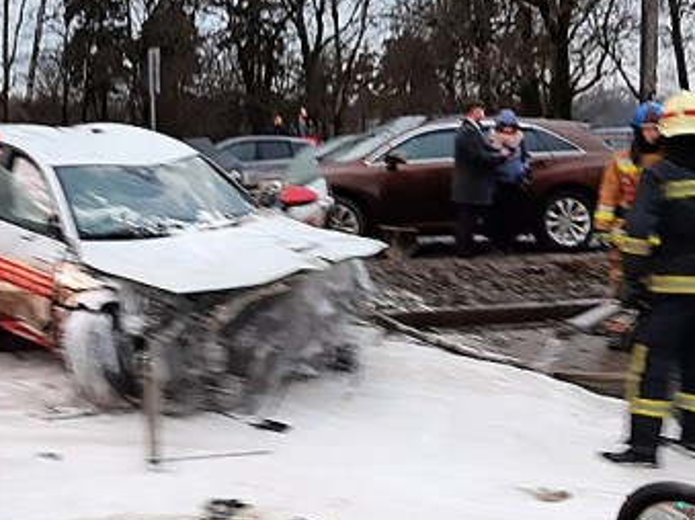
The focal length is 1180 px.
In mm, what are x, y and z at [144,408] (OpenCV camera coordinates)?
(-1048, 769, 6067)

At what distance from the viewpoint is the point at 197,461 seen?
18.3 feet

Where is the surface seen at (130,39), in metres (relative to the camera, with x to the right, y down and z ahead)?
(-8.15, -8.28, 43.68)

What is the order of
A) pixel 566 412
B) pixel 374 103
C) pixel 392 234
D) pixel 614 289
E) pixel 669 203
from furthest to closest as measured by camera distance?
pixel 374 103
pixel 392 234
pixel 614 289
pixel 566 412
pixel 669 203

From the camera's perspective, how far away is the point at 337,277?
683 centimetres

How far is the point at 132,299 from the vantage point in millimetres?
6057

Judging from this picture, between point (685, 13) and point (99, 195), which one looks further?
point (685, 13)

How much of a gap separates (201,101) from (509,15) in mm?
17089

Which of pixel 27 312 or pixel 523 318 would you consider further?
pixel 523 318

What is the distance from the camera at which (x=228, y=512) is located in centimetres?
500

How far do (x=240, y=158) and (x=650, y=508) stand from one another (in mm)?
19220

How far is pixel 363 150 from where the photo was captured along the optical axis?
13562 mm

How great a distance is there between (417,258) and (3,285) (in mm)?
5914

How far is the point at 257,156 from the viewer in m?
21.3

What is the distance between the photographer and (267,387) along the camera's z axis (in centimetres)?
641

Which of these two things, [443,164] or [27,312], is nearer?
[27,312]

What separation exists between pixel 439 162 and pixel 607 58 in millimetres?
25988

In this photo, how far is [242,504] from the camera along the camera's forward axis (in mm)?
5100

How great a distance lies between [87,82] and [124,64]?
1631 mm

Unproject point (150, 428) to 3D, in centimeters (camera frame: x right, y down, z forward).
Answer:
(-92, 79, 552)

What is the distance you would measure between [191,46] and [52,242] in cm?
3828

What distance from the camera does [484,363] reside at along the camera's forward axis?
804 cm

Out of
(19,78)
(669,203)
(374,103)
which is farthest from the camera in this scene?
(374,103)
